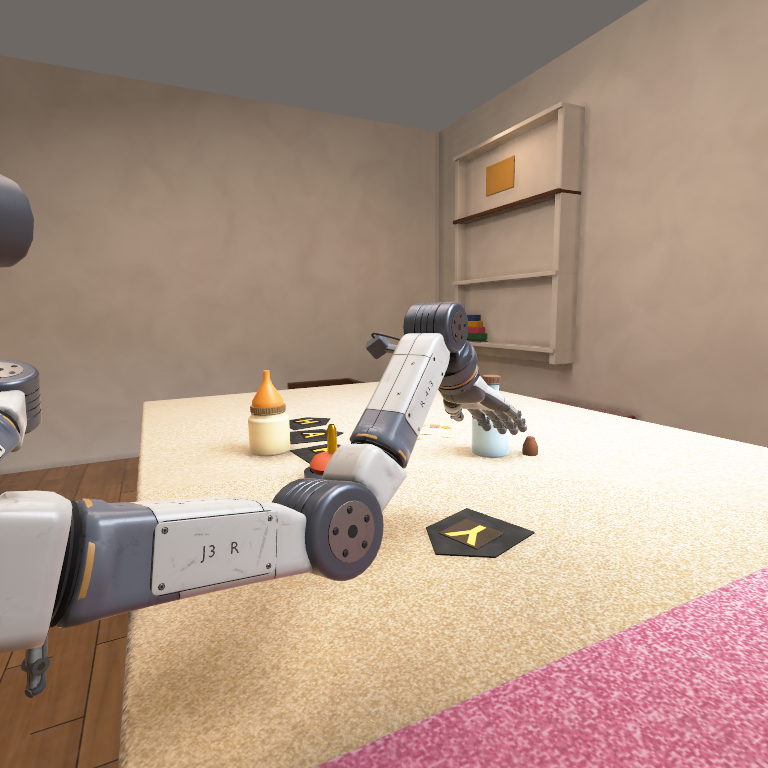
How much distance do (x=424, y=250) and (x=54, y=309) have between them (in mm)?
3011

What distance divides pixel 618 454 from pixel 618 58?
2722 millimetres

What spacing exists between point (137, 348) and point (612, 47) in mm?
3671

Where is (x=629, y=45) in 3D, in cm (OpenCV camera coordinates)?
(138.0, -190.3, 268.4)

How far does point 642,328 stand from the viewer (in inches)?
108.23

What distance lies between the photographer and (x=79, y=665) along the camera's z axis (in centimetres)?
147.4

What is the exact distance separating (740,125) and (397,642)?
2.805 metres

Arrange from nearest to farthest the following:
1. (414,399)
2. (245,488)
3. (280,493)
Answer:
(280,493)
(414,399)
(245,488)

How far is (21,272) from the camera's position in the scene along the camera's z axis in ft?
10.473

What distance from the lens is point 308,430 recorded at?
140.3cm

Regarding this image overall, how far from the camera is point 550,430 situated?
1370 mm

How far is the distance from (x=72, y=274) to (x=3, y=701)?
2.801 meters

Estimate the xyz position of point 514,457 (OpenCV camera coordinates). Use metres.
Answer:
(0.307, 0.173, 1.125)

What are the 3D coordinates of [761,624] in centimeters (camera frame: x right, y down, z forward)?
(38.8, 24.7, 49.1)

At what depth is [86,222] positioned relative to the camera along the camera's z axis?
3315 mm

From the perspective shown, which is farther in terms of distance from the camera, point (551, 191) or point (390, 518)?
point (551, 191)

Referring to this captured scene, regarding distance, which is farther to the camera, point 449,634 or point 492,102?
point 492,102

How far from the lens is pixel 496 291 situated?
3.718 m

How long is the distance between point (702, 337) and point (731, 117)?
3.410ft

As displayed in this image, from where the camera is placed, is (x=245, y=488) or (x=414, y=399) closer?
(x=414, y=399)

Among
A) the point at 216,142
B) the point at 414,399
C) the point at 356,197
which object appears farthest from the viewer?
the point at 356,197

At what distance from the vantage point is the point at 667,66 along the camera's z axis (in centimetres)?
250.4

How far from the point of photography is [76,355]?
3389 millimetres
